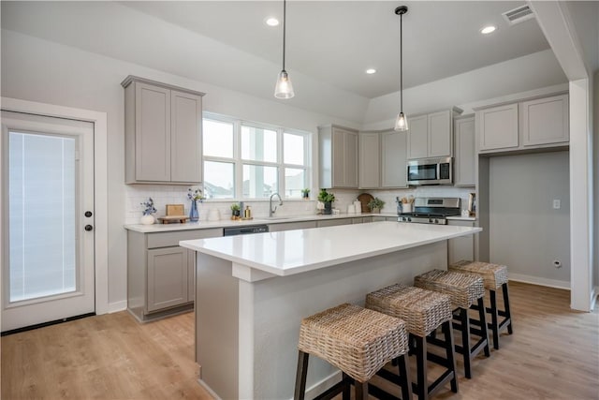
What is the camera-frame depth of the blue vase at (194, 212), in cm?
379.9
